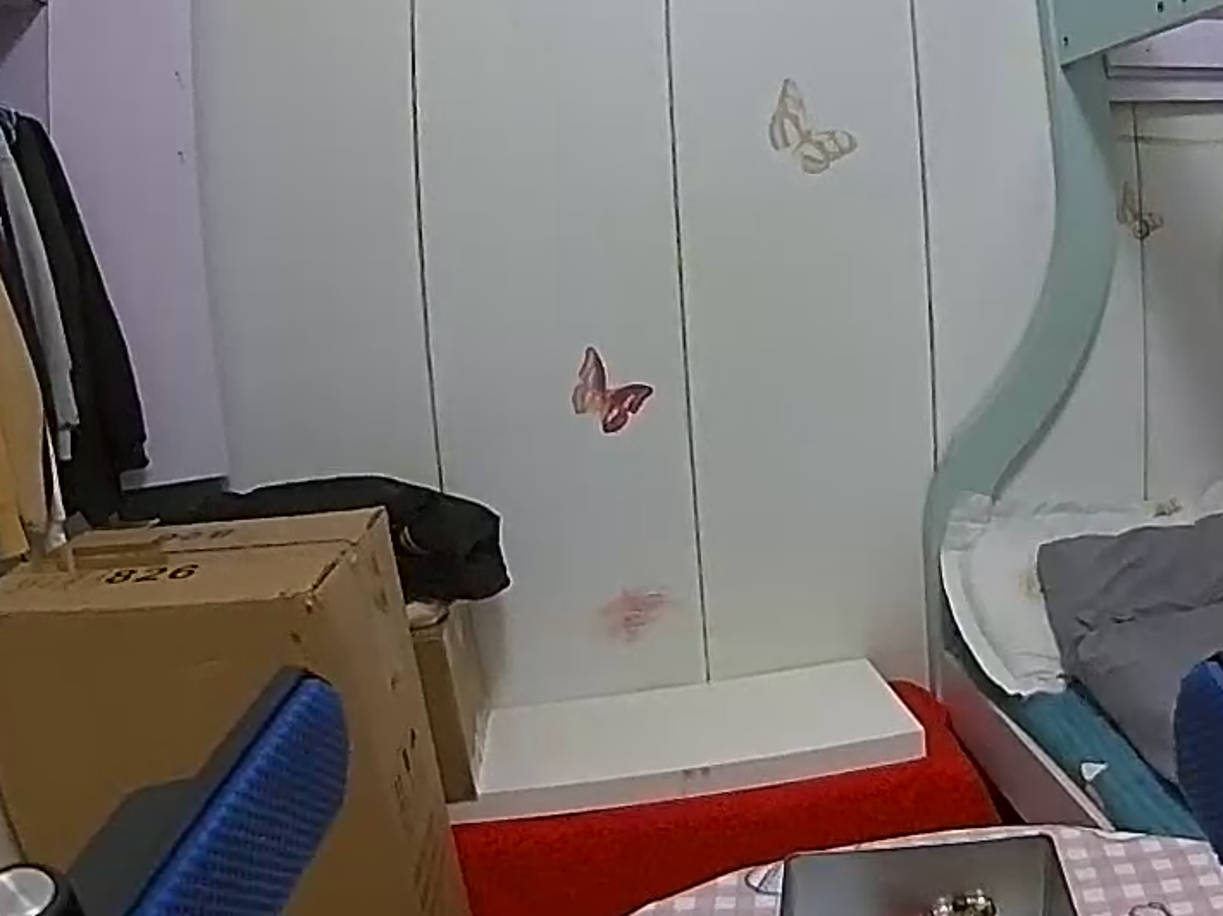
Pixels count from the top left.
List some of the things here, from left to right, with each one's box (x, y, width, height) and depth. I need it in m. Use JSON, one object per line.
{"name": "black jacket", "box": [164, 477, 346, 124], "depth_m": 1.342}
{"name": "large cardboard box", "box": [408, 603, 78, 203], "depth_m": 1.295}
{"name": "white flat box", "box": [453, 659, 474, 161], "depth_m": 1.475}

